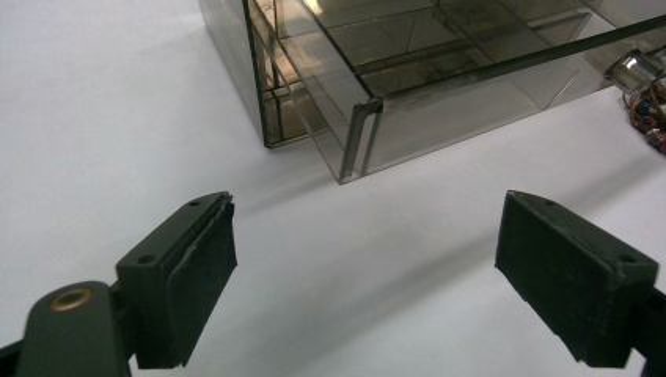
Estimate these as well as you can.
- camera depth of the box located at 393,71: 18.2 cm
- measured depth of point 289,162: 18.3 cm
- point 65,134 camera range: 18.2 cm
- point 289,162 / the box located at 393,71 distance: 7.4 cm
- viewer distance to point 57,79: 20.4 cm
